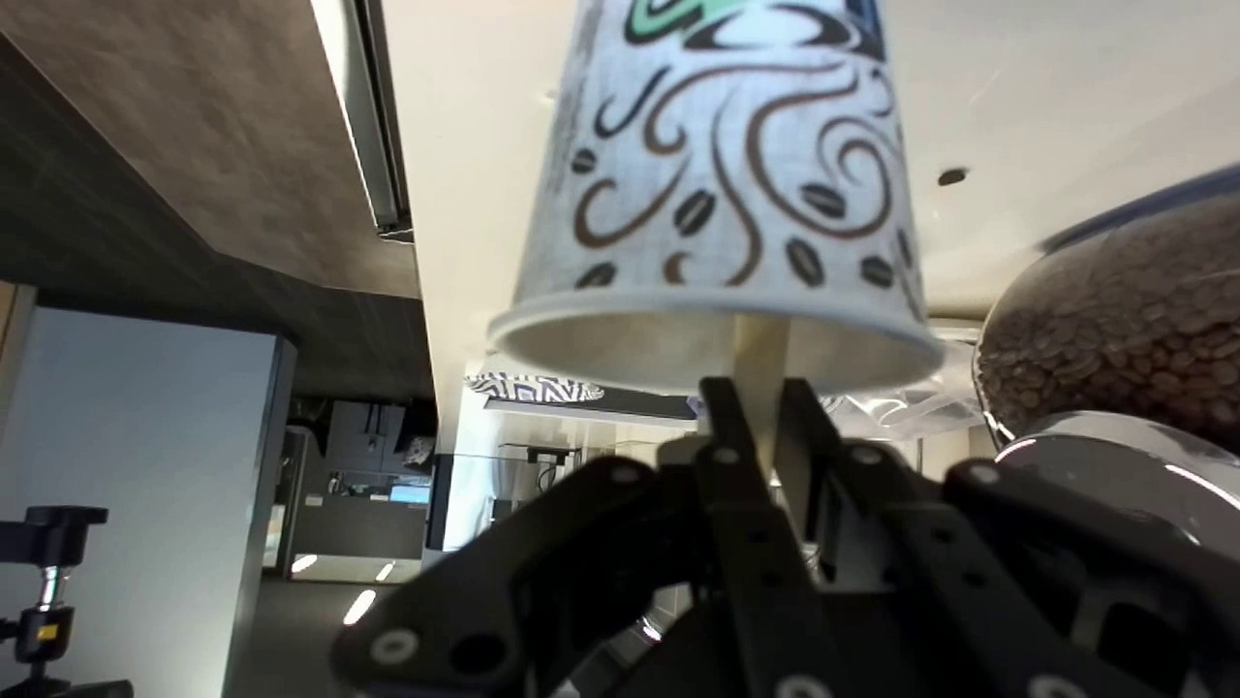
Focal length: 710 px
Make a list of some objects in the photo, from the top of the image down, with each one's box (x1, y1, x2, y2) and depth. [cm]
1. coffee bean jar: [974, 194, 1240, 454], 26.1 cm
2. clear plastic bag: [824, 342, 984, 441], 47.3 cm
3. black camera clamp: [0, 506, 133, 698], 47.6 cm

